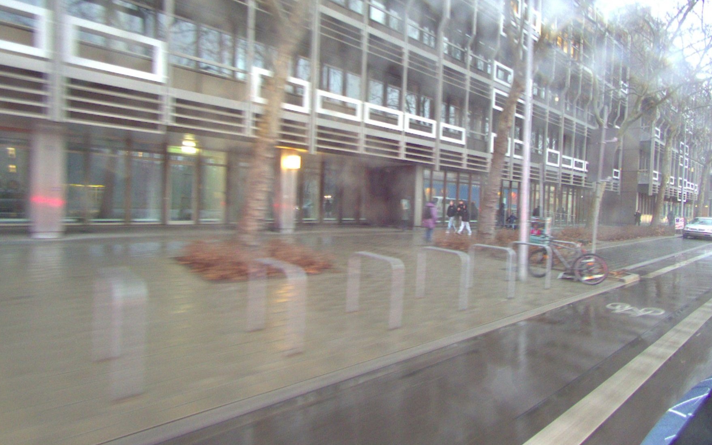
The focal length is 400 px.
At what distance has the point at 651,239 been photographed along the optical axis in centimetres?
2143

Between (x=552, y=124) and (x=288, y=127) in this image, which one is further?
(x=552, y=124)

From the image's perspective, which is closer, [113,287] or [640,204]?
[113,287]

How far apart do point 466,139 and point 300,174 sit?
888 cm

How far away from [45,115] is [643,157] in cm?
4542

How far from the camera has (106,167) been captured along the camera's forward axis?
17.2 m

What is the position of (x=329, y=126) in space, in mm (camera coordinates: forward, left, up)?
(16364, 1100, 3761)

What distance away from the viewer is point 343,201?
2476cm

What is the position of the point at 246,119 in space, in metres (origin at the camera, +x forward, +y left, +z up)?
(12.95, 3.54, 3.21)

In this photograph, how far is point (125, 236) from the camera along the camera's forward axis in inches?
471

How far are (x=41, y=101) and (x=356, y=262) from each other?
8972mm

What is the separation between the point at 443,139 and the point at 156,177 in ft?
46.0

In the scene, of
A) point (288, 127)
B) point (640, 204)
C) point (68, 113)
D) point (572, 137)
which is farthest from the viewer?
point (640, 204)

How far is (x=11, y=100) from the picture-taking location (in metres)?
9.09

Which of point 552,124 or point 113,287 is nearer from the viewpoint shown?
point 113,287

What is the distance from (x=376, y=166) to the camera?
73.3 ft

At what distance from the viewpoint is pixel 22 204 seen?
12.7 m

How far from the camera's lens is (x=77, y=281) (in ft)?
21.5

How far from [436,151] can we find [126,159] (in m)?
13.2

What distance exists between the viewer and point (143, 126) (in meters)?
11.1

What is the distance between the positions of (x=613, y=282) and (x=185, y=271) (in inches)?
353

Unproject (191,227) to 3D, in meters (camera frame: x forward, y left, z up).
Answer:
(14.72, 5.99, -0.19)

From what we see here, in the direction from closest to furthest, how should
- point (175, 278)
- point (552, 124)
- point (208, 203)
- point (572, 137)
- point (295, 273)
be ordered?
1. point (175, 278)
2. point (295, 273)
3. point (208, 203)
4. point (552, 124)
5. point (572, 137)
